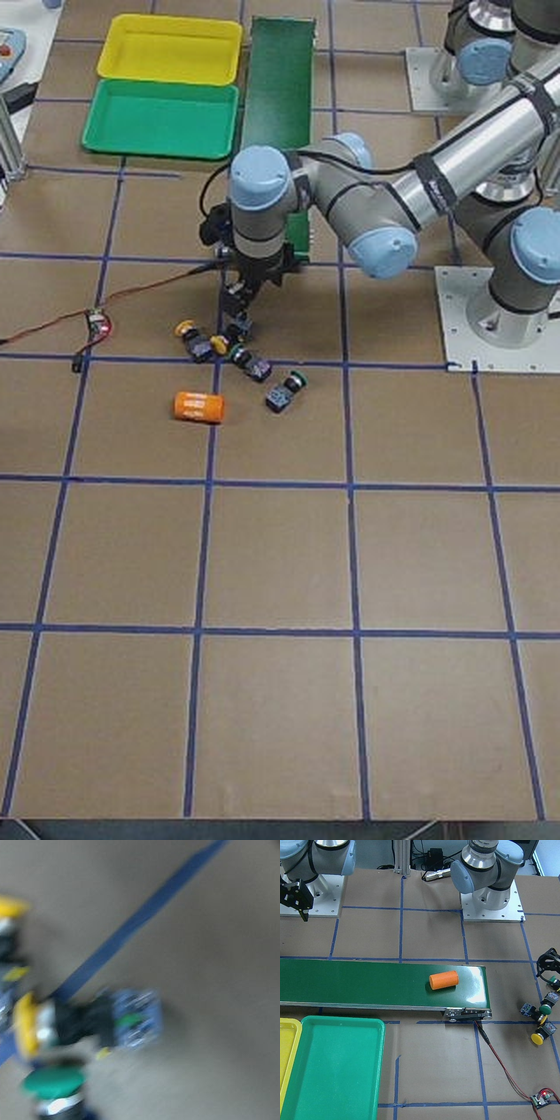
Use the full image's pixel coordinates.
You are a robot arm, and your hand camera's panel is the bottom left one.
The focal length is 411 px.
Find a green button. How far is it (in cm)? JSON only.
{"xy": [54, 1087], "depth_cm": 25.5}
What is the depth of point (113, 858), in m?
0.26
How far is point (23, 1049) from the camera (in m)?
0.25
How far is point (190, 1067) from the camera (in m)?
0.27
